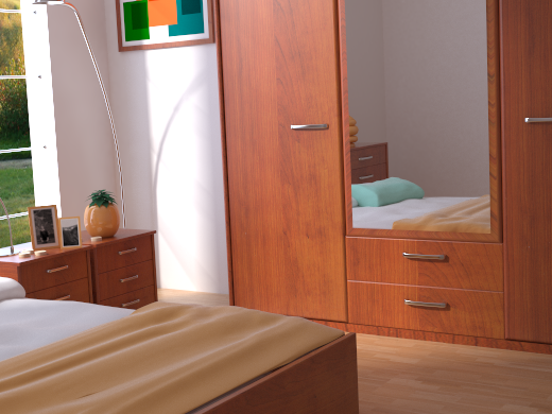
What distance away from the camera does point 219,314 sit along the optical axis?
3.11 metres

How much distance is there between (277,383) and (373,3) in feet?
6.26

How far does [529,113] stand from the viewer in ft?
12.0

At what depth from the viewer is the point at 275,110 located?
421 centimetres

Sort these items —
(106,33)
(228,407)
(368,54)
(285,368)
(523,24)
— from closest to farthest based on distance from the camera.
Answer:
(228,407)
(285,368)
(523,24)
(368,54)
(106,33)

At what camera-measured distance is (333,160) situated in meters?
4.09

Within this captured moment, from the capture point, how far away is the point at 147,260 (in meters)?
4.51

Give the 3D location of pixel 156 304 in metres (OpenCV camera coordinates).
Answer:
(-0.42, 0.34, 3.31)

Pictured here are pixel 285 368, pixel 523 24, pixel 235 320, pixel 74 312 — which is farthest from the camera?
pixel 523 24

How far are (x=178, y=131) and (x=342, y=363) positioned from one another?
2446mm

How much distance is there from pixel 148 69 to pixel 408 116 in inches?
70.5

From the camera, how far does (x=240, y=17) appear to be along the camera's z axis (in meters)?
4.24

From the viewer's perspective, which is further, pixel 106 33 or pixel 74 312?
pixel 106 33

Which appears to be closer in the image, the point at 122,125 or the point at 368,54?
the point at 368,54

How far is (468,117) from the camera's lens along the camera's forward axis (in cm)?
376

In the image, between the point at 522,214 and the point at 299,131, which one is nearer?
the point at 522,214

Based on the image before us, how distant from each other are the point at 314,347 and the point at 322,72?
1597mm

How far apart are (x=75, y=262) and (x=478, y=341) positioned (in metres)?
1.73

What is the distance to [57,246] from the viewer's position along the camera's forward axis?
4.11 meters

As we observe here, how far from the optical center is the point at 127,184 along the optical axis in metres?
5.30

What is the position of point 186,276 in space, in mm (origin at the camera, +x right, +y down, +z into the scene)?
(-495, 383, 5169)

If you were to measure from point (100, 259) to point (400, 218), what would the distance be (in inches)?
53.0

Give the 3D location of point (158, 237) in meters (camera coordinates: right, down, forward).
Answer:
(-0.66, 0.17, 5.23)
